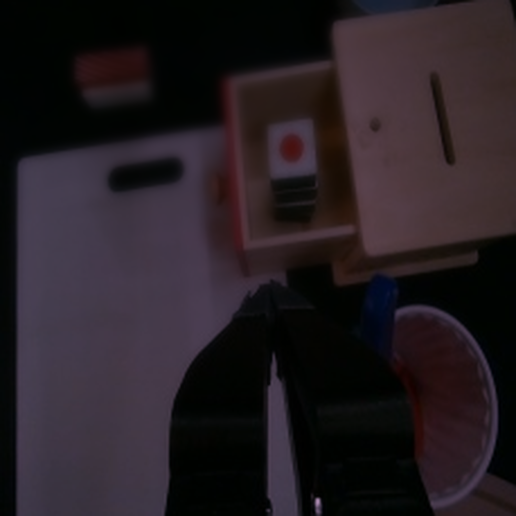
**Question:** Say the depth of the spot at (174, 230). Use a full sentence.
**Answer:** The spot at (174, 230) sits 35.2 cm from the camera.

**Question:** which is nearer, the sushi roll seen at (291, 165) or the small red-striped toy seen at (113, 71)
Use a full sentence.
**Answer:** Of the sushi roll seen at (291, 165) and the small red-striped toy seen at (113, 71), nearest the camera position is the sushi roll.

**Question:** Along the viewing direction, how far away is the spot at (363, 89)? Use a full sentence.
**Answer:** From the look of it, the spot at (363, 89) is 27.4 cm from the camera.

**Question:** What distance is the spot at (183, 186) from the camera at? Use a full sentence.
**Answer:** The distance between the camera and the spot at (183, 186) comes out to 35.8 cm.

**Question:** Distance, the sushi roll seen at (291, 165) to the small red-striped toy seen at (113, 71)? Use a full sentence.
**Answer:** Between the sushi roll seen at (291, 165) and the small red-striped toy seen at (113, 71), the distance is 20.2 cm.

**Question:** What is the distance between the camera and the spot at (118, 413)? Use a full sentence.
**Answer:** The spot at (118, 413) is at a depth of 32.7 cm.

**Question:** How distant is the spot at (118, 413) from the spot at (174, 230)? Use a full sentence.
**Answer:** The spot at (174, 230) and the spot at (118, 413) sit about 14.0 cm from each other.

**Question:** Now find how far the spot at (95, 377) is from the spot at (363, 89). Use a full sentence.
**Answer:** distance from the spot at (363, 89) to the spot at (95, 377) is roughly 30.4 cm

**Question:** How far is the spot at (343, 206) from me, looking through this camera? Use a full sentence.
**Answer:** The estimated depth of the spot at (343, 206) from the camera is 35.4 cm.

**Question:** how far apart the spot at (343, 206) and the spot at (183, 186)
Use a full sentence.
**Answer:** The distance separating the spot at (343, 206) and the spot at (183, 186) is roughly 16.2 cm.

